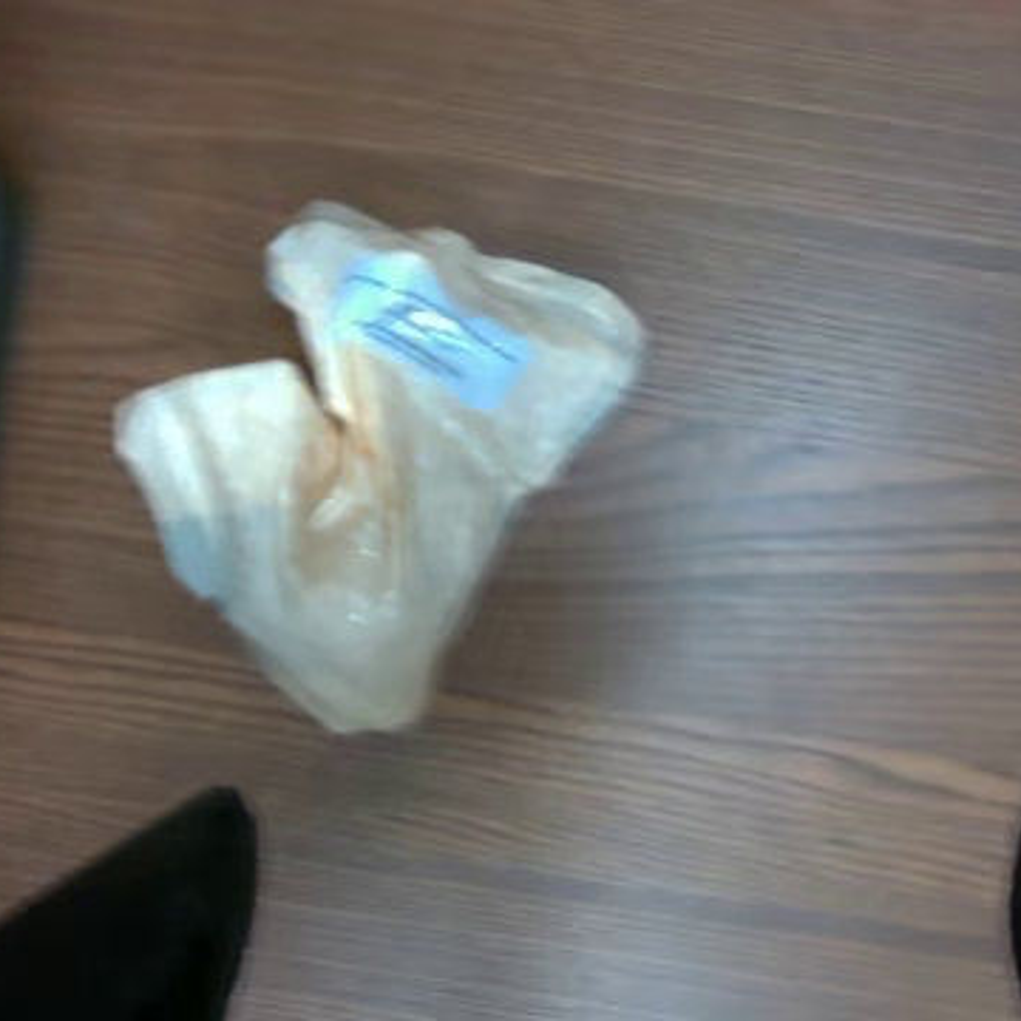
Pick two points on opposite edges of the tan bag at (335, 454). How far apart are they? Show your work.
True span ≈ 16.2 cm
Opposite edges: (229, 623), (470, 244)
Span in pixels = √((470 - 229)² + (623 - 244)²) = 449 px
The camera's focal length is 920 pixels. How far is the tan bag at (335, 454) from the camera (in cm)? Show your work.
Depth = focal length · true span / span in pixels = 920 · 16.2 / 449 = 33.2 cm
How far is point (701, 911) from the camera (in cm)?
38.3
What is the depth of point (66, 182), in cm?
36.7
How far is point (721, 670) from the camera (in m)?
0.38
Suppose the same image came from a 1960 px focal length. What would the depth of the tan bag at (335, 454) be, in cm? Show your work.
Depth = focal length · true span / span in pixels = 1960 · 16.2 / 449 = 70.7 cm
